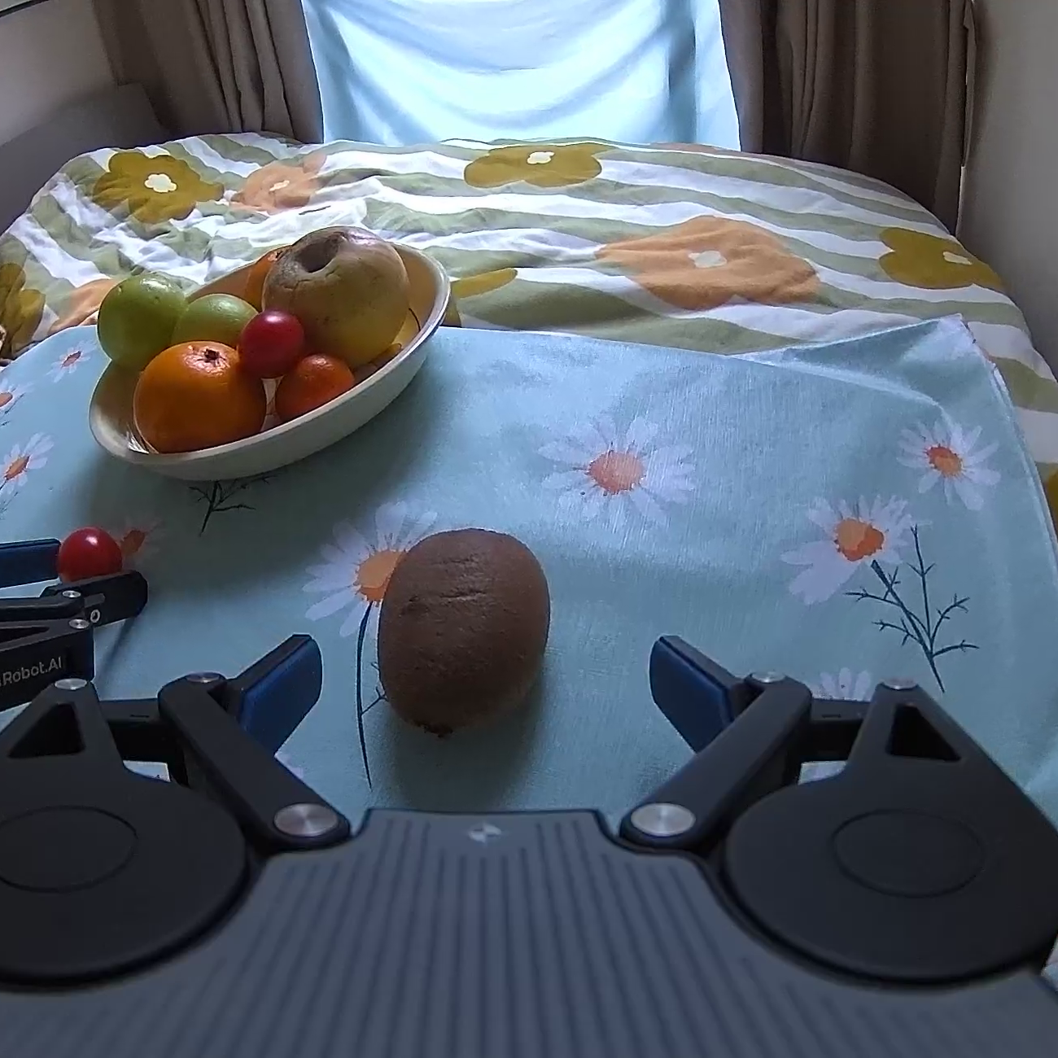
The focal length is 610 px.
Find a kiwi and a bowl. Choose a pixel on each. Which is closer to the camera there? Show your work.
Kiwi: pixel (467, 604), depth ≈ 16.1 cm
Bowl: pixel (313, 431), depth ≈ 23.5 cm
Comparison: 16.1 < 23.5
Closer: kiwi
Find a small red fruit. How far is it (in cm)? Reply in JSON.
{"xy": [273, 336], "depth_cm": 23.4}
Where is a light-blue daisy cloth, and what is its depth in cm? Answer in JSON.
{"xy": [833, 516], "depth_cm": 20.1}
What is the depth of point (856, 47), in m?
0.802
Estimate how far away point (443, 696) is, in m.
0.153
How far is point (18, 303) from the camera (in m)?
0.877
